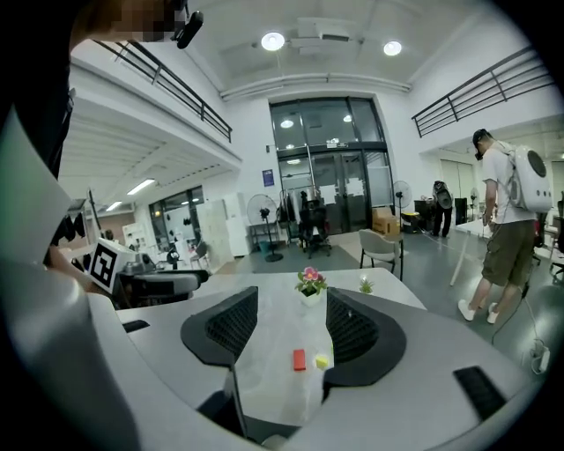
From the viewpoint of this photo, pixel (300,275) is 52cm away.
Comparing pixel (371,185) with pixel (388,248), the object at greater depth is pixel (371,185).
Along the camera's viewing axis, pixel (321,180) is 376cm out.
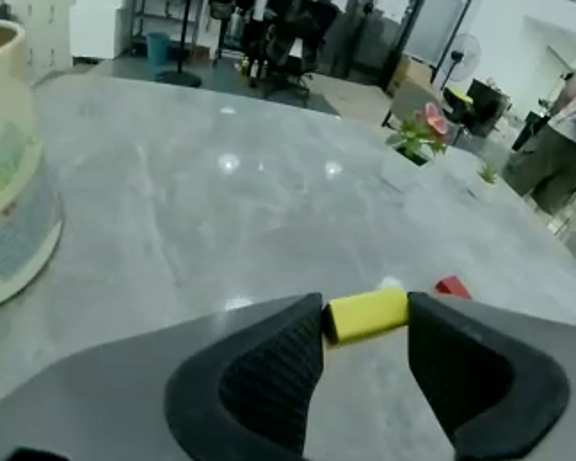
From the viewpoint of this photo, pixel (349,82) is 354cm away.
Comparing pixel (384,125) with pixel (475,50), the object at greater depth is pixel (475,50).
Along the camera's viewing axis, pixel (253,294) is 28cm out.
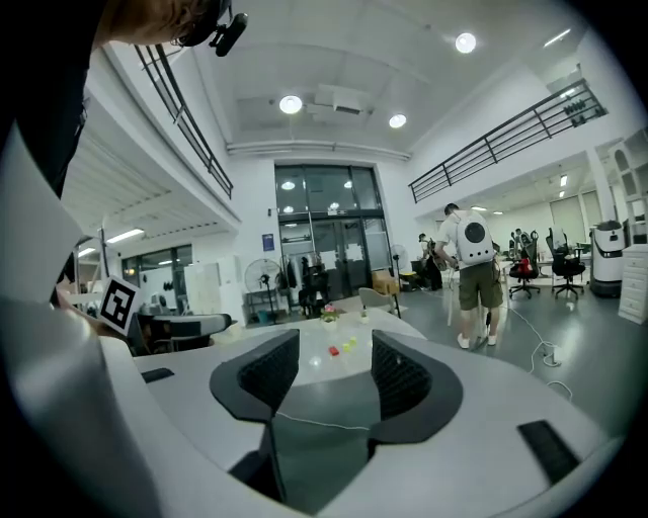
From the viewpoint of this photo, pixel (454,314) is 215cm away.
Comparing pixel (306,306) with pixel (318,212), the object at greater depth is pixel (318,212).
Along the camera's viewing axis, pixel (355,194) is 504cm out.
